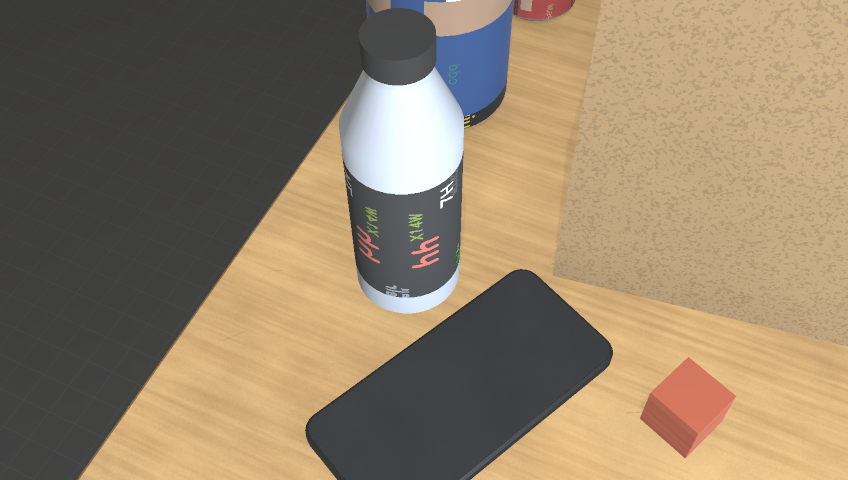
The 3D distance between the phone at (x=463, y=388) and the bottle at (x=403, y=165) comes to 11.9 centimeters.
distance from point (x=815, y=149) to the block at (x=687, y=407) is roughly 12.5 centimeters
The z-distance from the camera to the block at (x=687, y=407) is 41.3 centimeters.
